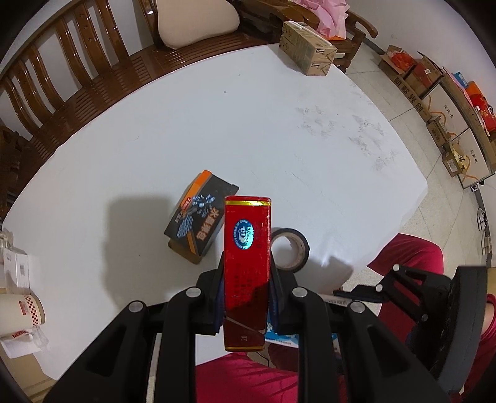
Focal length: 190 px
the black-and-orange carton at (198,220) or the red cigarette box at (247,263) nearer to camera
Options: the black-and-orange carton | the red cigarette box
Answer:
the red cigarette box
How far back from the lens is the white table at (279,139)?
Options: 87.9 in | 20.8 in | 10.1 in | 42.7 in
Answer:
10.1 in
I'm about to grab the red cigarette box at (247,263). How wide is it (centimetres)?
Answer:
2.2 cm
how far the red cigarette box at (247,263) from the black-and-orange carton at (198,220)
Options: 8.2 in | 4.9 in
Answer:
4.9 in
